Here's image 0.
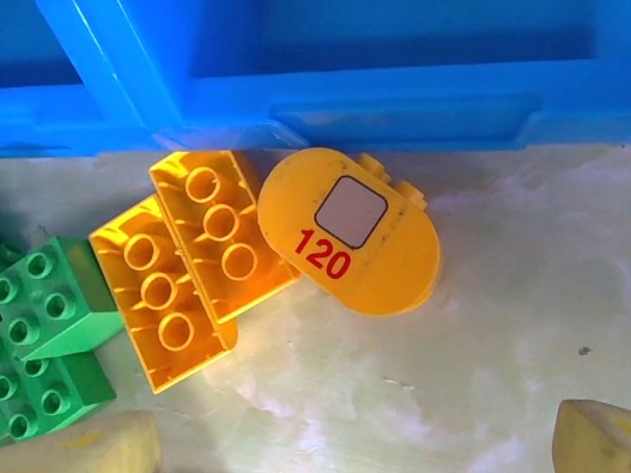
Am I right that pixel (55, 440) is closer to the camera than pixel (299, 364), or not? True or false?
true
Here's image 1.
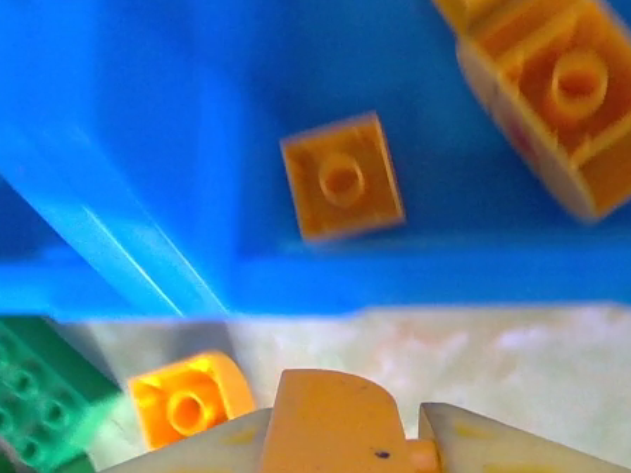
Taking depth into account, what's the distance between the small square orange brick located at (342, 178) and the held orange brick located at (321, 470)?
about 116 mm
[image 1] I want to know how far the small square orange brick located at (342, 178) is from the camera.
about 171 mm
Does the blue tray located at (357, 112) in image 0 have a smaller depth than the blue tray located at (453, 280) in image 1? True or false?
false
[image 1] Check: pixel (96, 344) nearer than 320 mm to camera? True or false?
true
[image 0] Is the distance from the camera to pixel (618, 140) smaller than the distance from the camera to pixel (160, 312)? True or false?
true
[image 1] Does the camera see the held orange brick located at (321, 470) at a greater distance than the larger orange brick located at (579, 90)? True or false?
false
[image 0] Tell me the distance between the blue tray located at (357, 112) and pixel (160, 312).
about 105 mm
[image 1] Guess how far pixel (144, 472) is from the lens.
about 71 mm
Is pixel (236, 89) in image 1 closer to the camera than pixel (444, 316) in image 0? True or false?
true
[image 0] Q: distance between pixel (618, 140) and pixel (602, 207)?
about 32 mm
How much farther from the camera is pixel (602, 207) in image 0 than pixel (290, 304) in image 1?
42 mm
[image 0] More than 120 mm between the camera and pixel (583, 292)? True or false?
true
